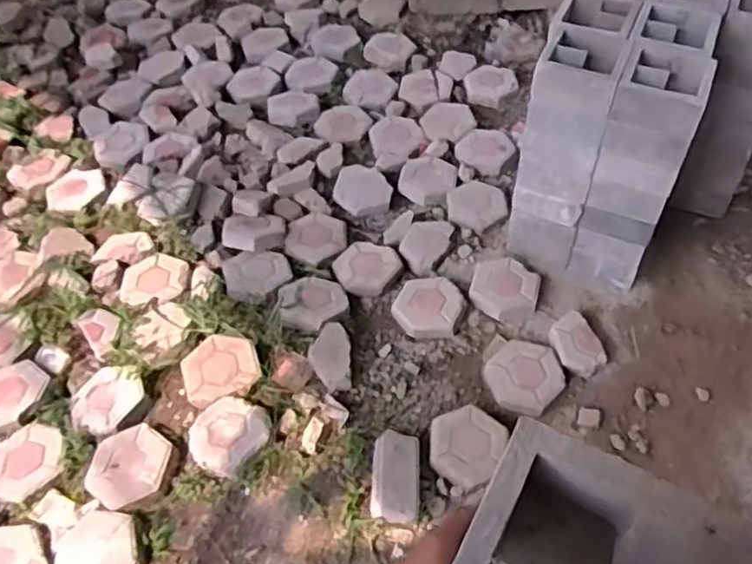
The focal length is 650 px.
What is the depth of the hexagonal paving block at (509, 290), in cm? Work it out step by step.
Edges: (468, 290), (540, 290)
Actual size ≈ 21.8 cm
Size in the image = 540 − 468 = 72 px
Depth = focal length × actual size / size in the image = 650 × 21.8 / 72 = 196.8 cm
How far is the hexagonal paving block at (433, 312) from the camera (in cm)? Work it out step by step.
Edges: (390, 309), (465, 309)
Actual size ≈ 22.5 cm
Size in the image = 465 − 390 = 75 px
Depth = focal length × actual size / size in the image = 650 × 22.5 / 75 = 195.0 cm
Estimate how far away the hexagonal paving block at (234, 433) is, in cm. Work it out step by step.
Edges: (198, 467), (260, 407)
Actual size ≈ 22.0 cm
Size in the image = √((260 − 198)² + (467 − 407)²) = 86 px
Depth = focal length × actual size / size in the image = 650 × 22.0 / 86 = 166.3 cm
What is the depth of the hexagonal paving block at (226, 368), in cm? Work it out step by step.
Edges: (182, 380), (257, 355)
Actual size ≈ 21.5 cm
Size in the image = √((257 − 182)² + (380 − 355)²) = 79 px
Depth = focal length × actual size / size in the image = 650 × 21.5 / 79 = 176.9 cm
